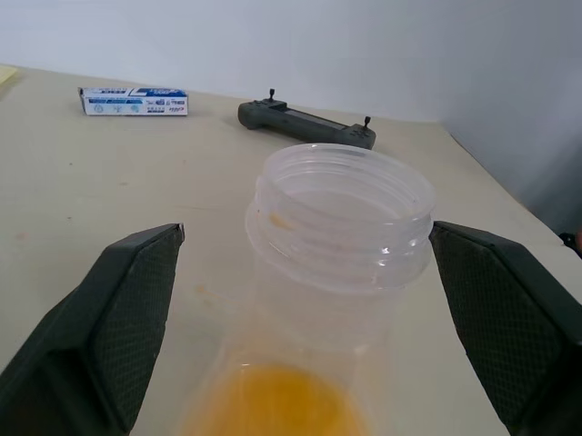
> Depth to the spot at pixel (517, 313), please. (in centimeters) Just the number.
6.5
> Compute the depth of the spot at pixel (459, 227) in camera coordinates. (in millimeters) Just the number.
91
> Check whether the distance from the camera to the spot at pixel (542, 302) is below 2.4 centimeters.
no
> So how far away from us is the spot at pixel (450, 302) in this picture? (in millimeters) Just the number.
89
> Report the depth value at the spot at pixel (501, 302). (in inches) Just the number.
2.7
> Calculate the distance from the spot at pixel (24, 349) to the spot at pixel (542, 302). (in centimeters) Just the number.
8.5
